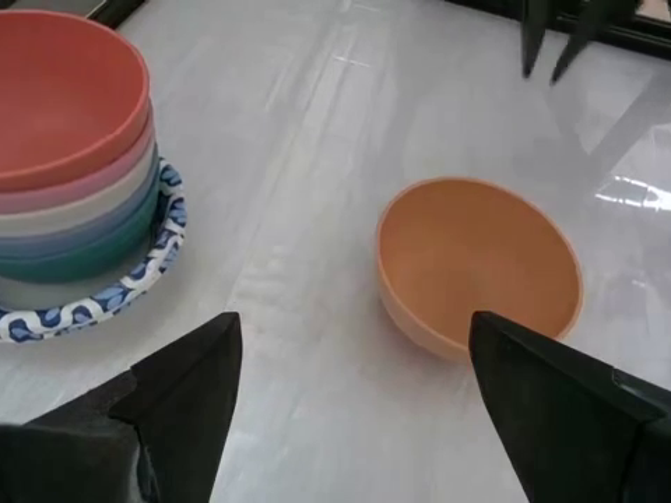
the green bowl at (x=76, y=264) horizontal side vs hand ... Left.
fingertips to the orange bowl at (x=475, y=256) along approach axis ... 28cm.
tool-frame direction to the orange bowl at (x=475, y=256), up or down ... Down.
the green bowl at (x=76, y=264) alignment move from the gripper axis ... Left by 17cm, down by 5cm.
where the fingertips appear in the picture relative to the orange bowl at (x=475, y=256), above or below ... Below.
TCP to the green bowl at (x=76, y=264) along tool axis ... 18cm.
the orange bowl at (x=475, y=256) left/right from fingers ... Right by 13cm.
